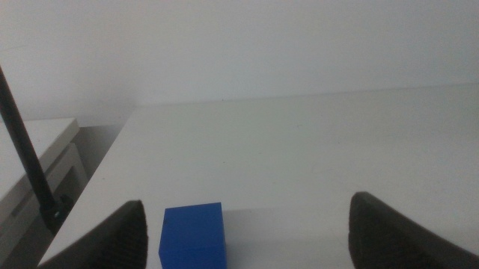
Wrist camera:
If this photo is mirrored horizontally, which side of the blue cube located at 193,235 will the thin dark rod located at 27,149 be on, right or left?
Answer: right
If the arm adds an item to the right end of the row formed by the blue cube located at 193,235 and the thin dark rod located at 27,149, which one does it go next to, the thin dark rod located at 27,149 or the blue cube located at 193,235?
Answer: the blue cube
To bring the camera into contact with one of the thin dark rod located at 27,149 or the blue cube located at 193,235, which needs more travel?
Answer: the thin dark rod
